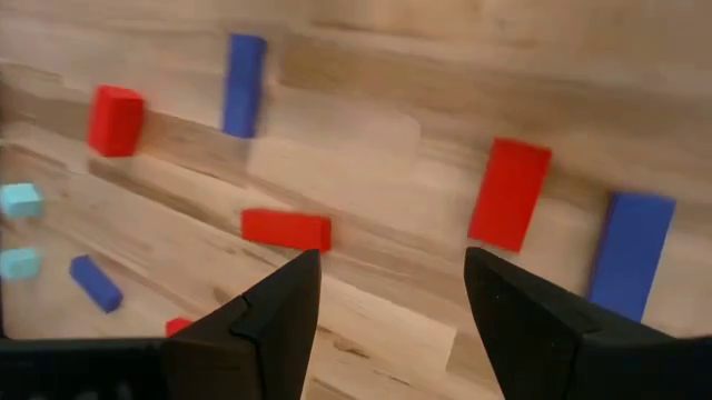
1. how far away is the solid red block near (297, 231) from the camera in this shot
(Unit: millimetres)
267 mm.
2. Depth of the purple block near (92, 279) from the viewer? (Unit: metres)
0.410 m.
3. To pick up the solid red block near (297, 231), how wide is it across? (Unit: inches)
1.0 in.
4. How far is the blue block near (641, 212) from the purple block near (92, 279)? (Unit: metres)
0.514 m.
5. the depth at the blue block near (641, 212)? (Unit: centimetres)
17.7 cm.
